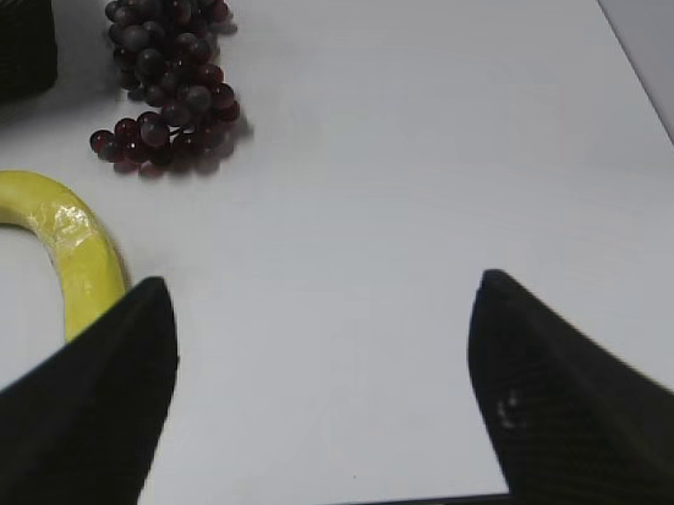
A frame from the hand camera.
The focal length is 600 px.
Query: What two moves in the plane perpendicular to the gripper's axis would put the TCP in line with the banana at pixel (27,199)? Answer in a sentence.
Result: The sideways and vertical offset from the gripper's axis to the banana at pixel (27,199) is 18.1 cm left and 8.2 cm down.
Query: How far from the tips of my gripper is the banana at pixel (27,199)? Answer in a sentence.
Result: The banana at pixel (27,199) lies roughly 31.7 cm from the fingertips.
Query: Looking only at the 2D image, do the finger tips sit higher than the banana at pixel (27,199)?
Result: No.
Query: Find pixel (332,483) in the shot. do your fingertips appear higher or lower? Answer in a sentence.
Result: The fingertips are higher in the shot.
